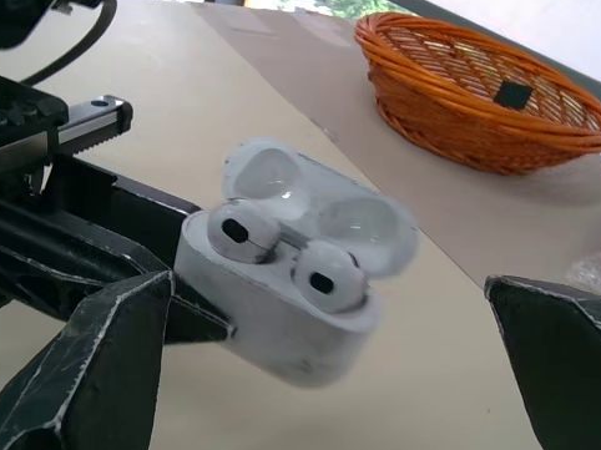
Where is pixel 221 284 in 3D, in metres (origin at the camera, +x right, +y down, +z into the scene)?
(-0.019, 0.014, 0.114)

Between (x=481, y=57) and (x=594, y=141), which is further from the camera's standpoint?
(x=481, y=57)

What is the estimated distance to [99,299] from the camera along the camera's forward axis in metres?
0.08

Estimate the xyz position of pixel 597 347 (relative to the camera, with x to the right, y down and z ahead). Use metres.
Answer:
(0.043, 0.018, 0.069)

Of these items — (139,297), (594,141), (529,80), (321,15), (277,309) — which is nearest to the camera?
(139,297)

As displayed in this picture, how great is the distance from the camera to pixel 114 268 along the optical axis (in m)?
0.11

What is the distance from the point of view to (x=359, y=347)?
0.380 feet

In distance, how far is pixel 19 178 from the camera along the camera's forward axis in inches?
5.08

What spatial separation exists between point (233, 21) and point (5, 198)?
21.56 inches

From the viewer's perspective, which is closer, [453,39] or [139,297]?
[139,297]

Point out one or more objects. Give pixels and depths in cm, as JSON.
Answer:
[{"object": "white case", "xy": [277, 317], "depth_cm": 11.3}]

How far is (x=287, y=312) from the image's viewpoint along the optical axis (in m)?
0.11

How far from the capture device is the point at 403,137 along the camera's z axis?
0.46 m

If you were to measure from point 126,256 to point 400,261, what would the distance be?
0.07 m

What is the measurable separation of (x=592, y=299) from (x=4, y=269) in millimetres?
122

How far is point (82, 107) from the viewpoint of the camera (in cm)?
15.9

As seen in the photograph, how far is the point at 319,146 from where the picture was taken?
404 millimetres

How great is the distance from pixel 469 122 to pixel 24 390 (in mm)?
385
